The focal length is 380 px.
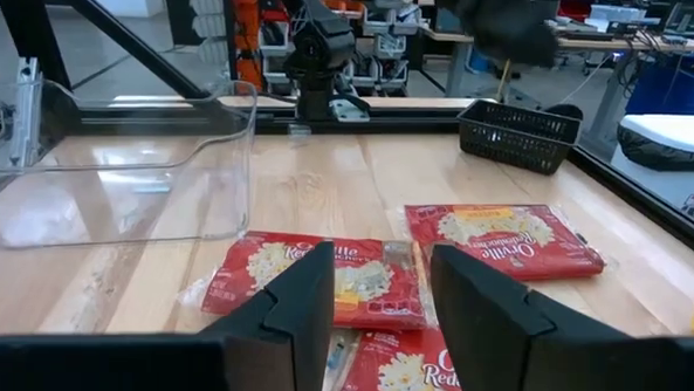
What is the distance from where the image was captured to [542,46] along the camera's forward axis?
14.06 inches

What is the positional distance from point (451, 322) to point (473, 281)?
1.6 cm

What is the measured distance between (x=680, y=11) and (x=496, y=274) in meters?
5.873

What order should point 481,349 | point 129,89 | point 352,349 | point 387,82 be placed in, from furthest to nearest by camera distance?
point 129,89, point 387,82, point 352,349, point 481,349

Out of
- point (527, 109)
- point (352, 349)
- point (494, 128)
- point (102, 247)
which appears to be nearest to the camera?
point (352, 349)

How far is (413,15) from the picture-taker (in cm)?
201.7

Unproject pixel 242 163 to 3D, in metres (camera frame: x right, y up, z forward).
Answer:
(-0.094, 0.029, 0.339)

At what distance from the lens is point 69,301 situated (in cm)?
28.8

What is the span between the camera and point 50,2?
0.511 meters

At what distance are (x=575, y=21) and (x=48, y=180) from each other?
322.3 cm

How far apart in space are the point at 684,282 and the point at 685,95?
2.745 m

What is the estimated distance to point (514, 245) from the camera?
13.90 inches

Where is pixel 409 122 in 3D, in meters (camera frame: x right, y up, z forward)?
(0.099, 0.117, 0.601)

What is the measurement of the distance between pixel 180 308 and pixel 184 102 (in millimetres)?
344

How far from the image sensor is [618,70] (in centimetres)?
244.7

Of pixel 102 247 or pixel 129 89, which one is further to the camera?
pixel 129 89

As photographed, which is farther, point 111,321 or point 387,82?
point 387,82

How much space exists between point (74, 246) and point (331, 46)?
1.244 ft

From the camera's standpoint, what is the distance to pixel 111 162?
479 mm

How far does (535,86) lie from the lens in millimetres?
3632

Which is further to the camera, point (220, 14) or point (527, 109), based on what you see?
point (220, 14)

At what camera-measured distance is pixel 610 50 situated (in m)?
2.150

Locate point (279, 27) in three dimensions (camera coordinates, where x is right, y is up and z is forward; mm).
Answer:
(-383, 949, 2110)
